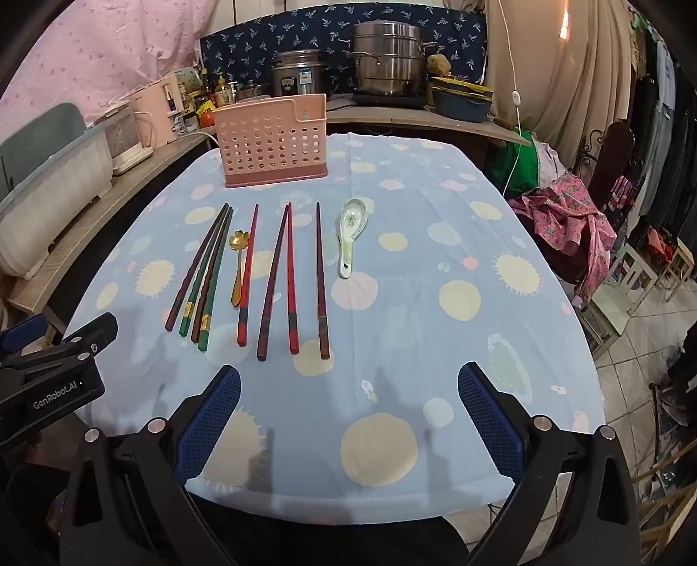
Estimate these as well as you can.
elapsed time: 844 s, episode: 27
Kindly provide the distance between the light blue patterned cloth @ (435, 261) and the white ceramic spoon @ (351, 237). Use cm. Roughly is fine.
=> 10 centimetres
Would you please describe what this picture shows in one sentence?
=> Two black gripper devices with blue pads reach towards a cloth-covered table where chopsticks, two spoons and a basket are set out, with cookware, clothes and a chair around it.
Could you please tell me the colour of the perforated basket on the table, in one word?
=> Pink
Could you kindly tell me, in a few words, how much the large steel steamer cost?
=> Sorry, the photo can't show that.
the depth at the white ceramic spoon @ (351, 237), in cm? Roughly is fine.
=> 32 centimetres
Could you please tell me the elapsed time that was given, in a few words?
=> 844 seconds
